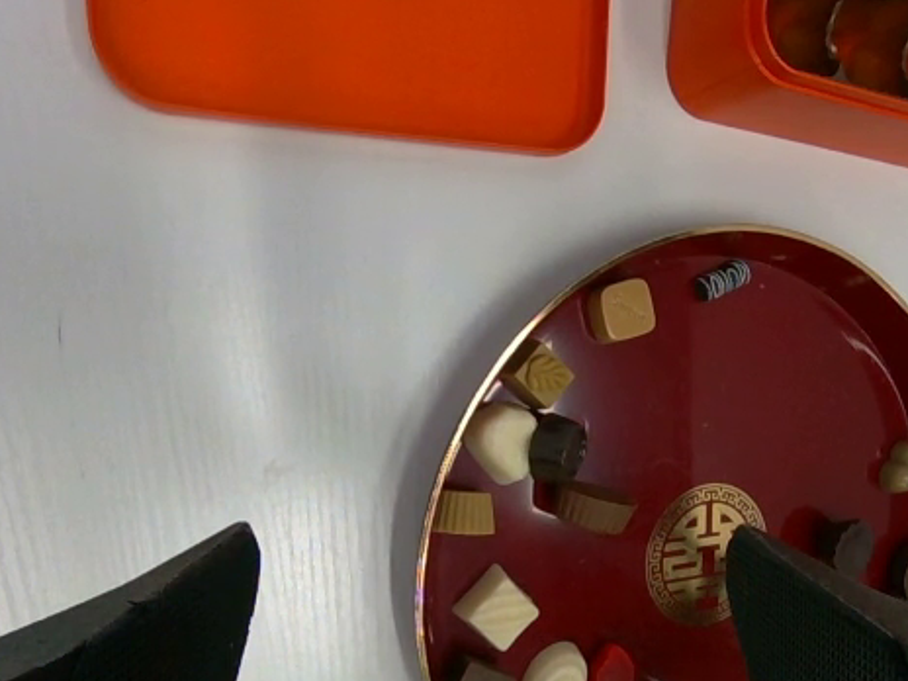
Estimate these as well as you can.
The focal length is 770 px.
<question>Suppose you stand behind the camera facing the same way. Which shoulder, right or left, is the gold emblem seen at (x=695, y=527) farther from?</question>
<answer>Left</answer>
<question>During a right-to-left gripper sweep in the camera's view, is the gold emblem reached after or before the gripper's present spot?</question>
<answer>Before</answer>
